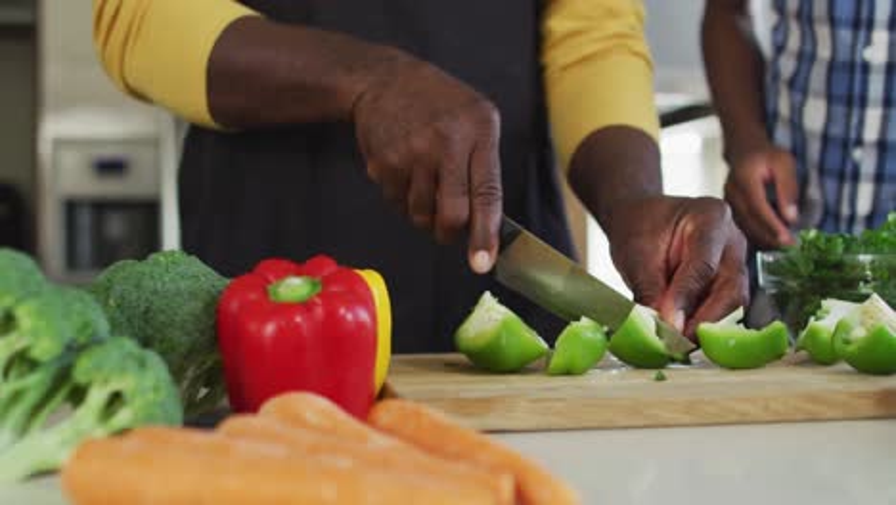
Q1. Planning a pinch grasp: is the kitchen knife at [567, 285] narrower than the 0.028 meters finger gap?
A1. no

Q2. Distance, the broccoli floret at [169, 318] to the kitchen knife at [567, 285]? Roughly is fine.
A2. 0.4 meters

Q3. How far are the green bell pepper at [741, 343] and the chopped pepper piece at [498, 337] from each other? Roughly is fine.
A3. 0.2 meters

